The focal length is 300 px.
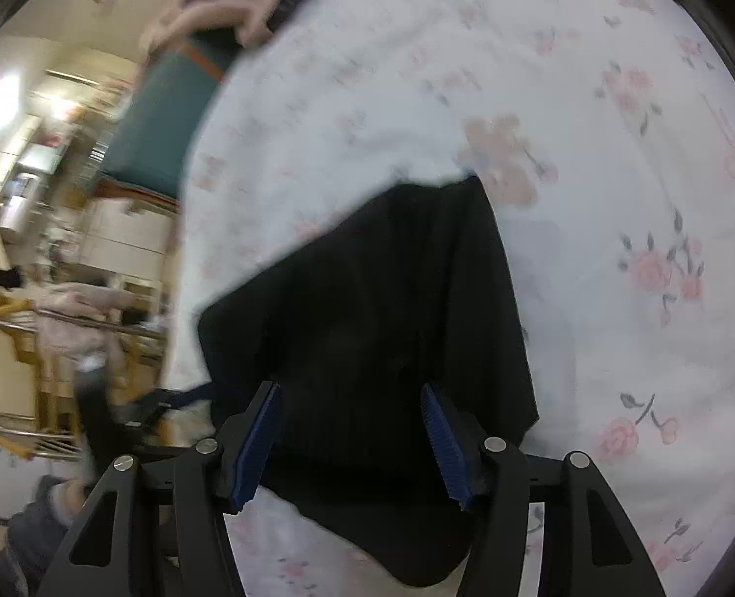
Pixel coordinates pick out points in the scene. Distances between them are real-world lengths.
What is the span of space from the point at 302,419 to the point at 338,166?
19.4cm

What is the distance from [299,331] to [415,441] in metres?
0.10

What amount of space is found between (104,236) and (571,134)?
257.2cm

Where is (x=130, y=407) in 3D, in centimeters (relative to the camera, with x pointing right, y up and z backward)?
(-24.2, -11.0, -22.4)

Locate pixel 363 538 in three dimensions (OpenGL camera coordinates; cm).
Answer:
(-0.1, -14.3, -13.8)

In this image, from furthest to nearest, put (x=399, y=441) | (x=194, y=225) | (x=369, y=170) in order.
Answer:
(x=194, y=225), (x=369, y=170), (x=399, y=441)

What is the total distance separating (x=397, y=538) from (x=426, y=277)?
145 mm

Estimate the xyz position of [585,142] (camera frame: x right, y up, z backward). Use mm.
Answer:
(119, 86, -115)

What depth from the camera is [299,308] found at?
0.18 meters

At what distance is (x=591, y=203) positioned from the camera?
114mm

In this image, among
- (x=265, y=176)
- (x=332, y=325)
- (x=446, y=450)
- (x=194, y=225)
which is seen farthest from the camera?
(x=194, y=225)

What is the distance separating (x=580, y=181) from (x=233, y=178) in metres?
0.39

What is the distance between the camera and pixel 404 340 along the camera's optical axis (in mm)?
149

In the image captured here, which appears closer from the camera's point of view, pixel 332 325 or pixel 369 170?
pixel 332 325

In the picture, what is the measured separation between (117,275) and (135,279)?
0.506 ft

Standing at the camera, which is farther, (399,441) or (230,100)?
(230,100)

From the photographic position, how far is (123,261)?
171.1 cm

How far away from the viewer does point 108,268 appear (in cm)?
160.7

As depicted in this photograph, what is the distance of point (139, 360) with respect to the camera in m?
1.24

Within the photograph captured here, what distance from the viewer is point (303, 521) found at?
0.575 feet

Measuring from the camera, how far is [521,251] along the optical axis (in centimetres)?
13.6

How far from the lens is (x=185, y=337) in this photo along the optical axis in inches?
13.08

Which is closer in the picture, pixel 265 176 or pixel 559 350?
pixel 559 350
